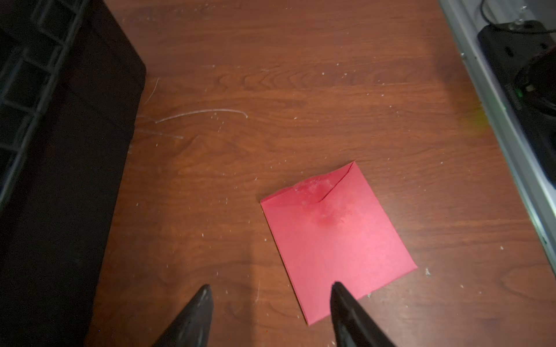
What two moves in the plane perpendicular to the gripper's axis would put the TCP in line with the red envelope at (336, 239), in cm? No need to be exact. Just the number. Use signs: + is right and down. [+6, +5]
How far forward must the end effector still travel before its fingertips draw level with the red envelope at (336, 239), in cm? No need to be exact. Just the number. 8
